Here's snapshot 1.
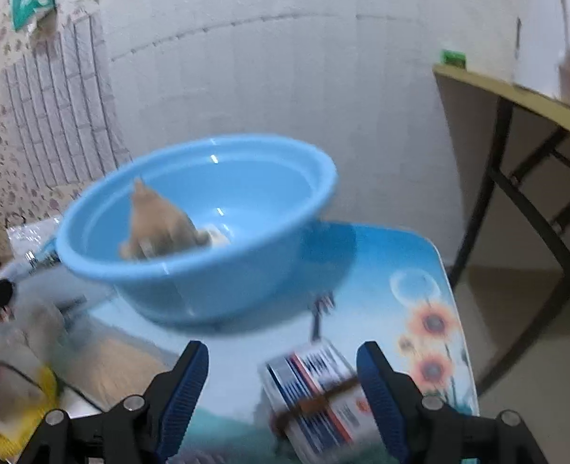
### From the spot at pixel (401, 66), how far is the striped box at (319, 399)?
29.0 inches.

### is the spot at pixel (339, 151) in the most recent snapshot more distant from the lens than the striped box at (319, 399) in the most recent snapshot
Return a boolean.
True

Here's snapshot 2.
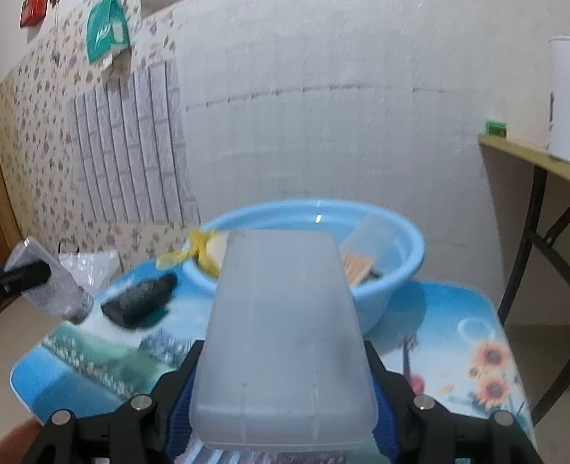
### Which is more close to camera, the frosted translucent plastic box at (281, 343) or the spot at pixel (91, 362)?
The frosted translucent plastic box at (281, 343).

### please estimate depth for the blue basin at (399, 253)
11.9 inches.

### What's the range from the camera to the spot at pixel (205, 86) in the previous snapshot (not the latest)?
27.0 inches.

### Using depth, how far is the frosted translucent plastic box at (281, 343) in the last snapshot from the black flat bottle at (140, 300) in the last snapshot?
11.8 inches.

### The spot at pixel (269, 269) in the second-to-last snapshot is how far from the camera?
8.2 inches.

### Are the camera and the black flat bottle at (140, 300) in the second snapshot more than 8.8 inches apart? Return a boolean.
True

